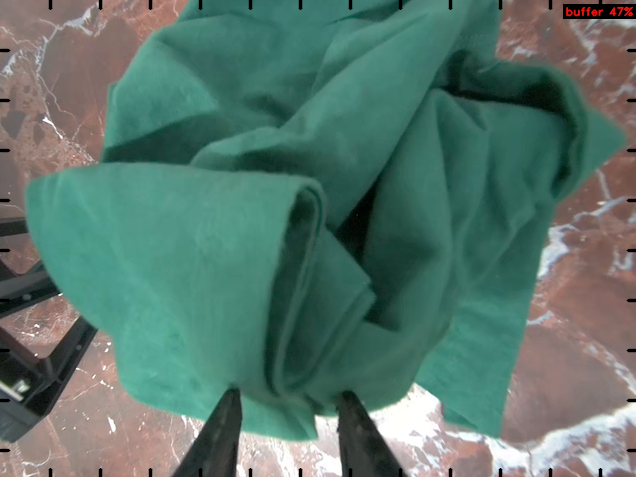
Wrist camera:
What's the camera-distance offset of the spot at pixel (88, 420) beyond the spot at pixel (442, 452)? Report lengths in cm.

That's about 4.7 centimeters.

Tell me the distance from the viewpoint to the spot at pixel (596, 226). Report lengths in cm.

Somewhere near 15.5 centimeters.

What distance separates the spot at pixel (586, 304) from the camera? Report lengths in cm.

It's about 15.7 centimeters away.

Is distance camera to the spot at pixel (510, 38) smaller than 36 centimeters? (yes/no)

yes

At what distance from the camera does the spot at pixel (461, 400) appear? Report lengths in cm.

The depth is 16.2 centimeters.

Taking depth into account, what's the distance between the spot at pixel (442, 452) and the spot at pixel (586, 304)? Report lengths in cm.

10.6 centimeters

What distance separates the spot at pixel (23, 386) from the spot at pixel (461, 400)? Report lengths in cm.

About 21.9 centimeters.

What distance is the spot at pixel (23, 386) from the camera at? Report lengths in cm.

It's about 11.2 centimeters away.

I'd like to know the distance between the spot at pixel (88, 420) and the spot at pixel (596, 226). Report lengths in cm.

37.1 centimeters

